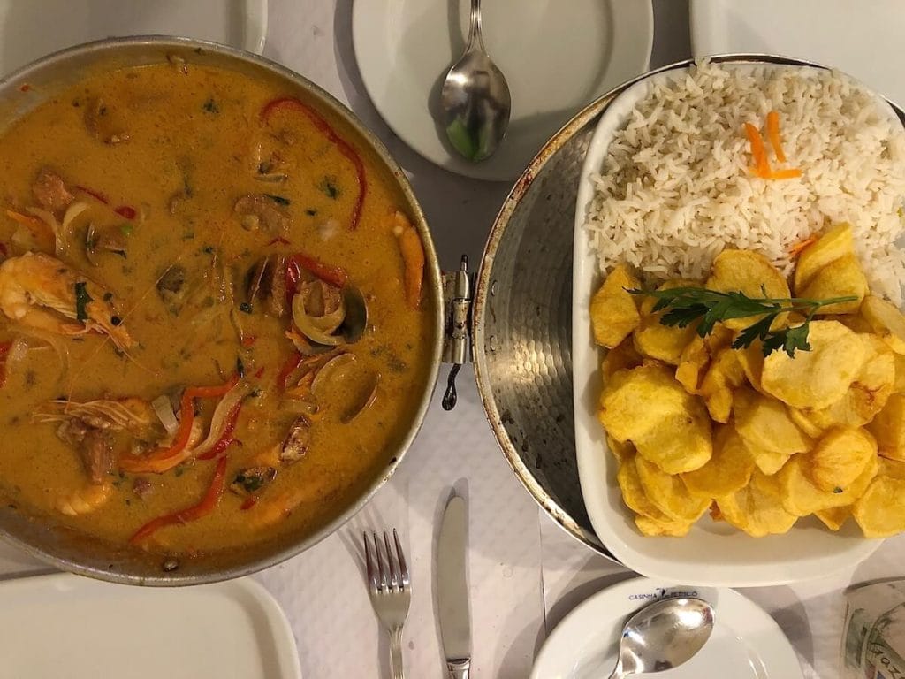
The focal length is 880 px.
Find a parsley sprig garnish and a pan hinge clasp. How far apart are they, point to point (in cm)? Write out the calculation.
Parsley sprig garnish: pixel (739, 308), depth: about 41.9 cm
Pan hinge clasp: pixel (457, 325), depth: about 47.4 cm
Gap in the image plane: about 13.4 cm
Depth gap = 47.4 - 41.9 = 5.5 cm
Straight-line distance = sqrt(gap in the image plane^2 + depth gap^2) = sqrt(13.4^2 + 5.5^2) = 14.5 cm
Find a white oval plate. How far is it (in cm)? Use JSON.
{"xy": [601, 469], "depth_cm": 46.1}
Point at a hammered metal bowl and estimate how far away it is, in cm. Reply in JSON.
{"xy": [544, 315], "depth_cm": 50.8}
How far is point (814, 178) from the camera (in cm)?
45.7
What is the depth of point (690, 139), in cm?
46.2
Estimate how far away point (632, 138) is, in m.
0.46
